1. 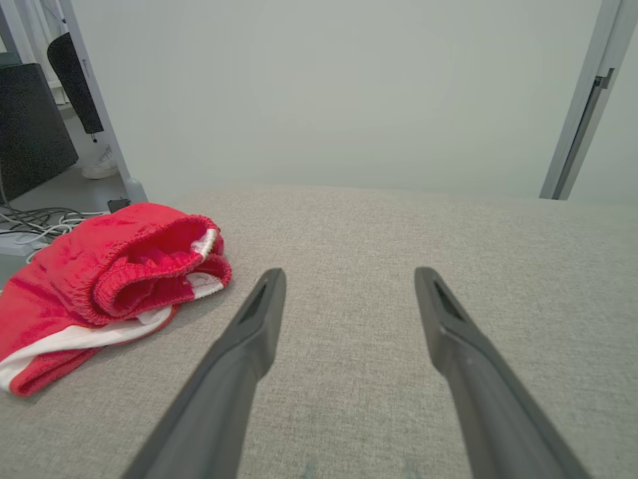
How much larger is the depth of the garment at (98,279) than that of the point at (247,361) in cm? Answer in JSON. {"value_cm": 14.2}
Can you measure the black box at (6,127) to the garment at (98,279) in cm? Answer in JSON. {"value_cm": 152.9}
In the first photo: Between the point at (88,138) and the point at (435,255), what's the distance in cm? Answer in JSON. {"value_cm": 205.4}
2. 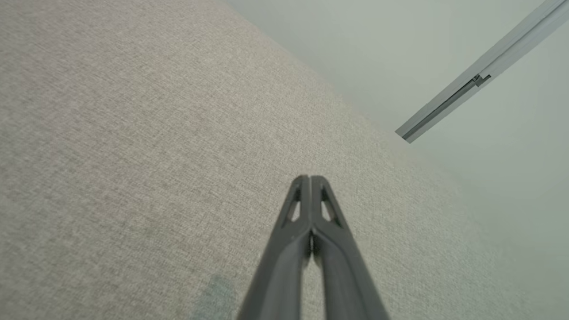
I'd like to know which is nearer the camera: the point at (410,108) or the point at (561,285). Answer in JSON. {"value": "point at (561,285)"}
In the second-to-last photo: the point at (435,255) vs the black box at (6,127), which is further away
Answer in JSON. {"value": "black box at (6,127)"}
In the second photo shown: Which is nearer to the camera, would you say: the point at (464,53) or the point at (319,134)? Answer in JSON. {"value": "point at (319,134)"}
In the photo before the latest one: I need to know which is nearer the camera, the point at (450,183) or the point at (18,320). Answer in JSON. {"value": "point at (18,320)"}
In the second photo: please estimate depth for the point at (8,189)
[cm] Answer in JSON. {"value_cm": 13.6}
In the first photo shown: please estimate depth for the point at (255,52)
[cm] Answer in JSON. {"value_cm": 65.2}
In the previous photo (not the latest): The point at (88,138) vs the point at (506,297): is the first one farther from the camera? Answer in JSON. {"value": true}
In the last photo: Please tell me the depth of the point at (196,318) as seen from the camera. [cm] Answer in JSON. {"value_cm": 14.1}
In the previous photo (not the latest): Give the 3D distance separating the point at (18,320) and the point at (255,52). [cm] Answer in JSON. {"value_cm": 59.2}
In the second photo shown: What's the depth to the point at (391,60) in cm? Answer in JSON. {"value_cm": 63.7}
